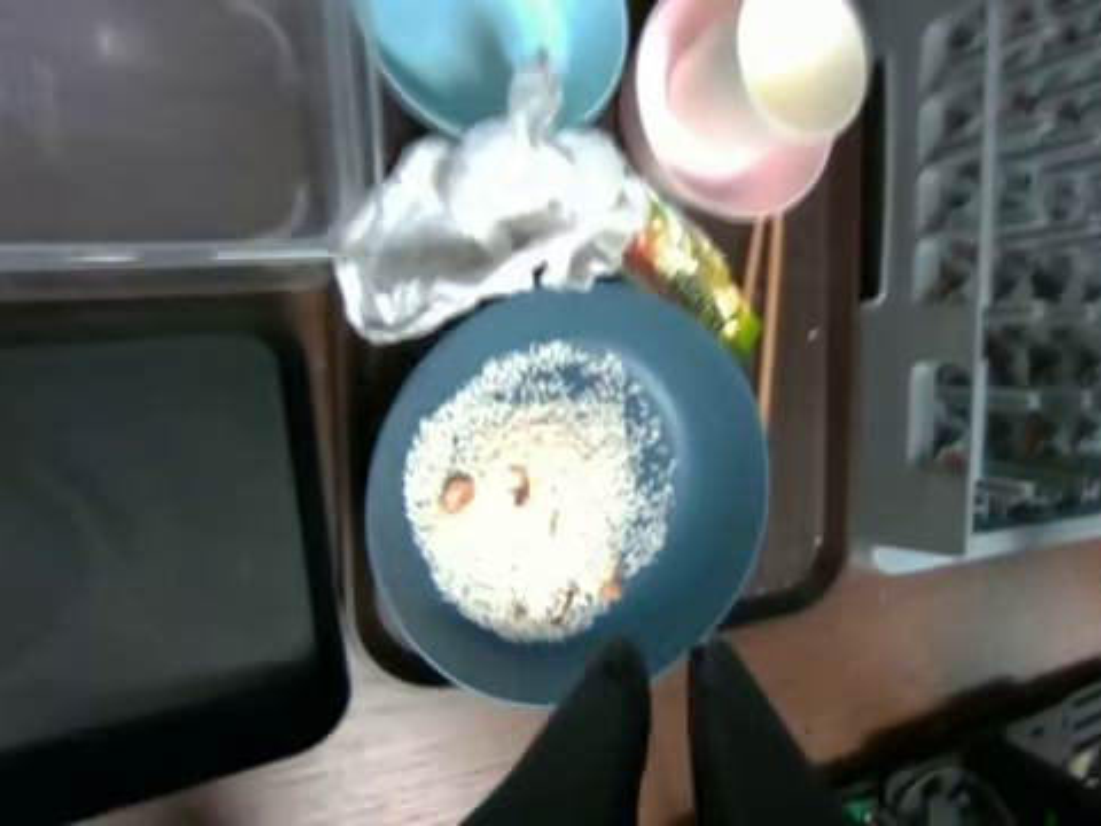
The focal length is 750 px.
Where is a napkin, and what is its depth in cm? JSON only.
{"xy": [487, 219], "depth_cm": 31.8}
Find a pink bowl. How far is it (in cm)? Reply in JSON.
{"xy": [693, 138], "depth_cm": 37.6}
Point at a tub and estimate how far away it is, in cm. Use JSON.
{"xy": [154, 115], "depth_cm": 29.4}
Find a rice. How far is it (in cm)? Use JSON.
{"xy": [535, 496], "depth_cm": 38.6}
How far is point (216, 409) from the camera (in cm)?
31.6
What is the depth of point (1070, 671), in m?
0.622
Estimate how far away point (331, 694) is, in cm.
34.5
